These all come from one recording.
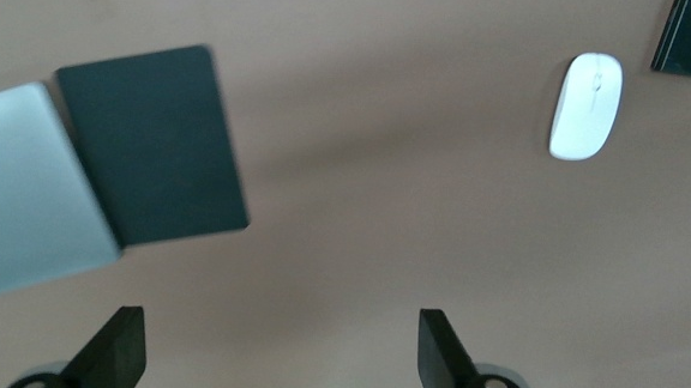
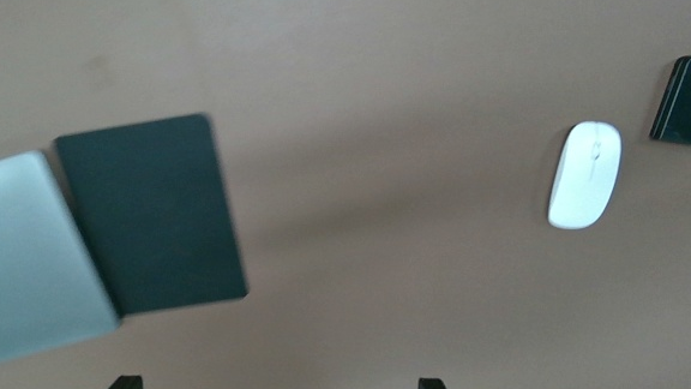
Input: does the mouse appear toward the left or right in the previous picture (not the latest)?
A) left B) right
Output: B
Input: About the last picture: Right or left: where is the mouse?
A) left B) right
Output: B
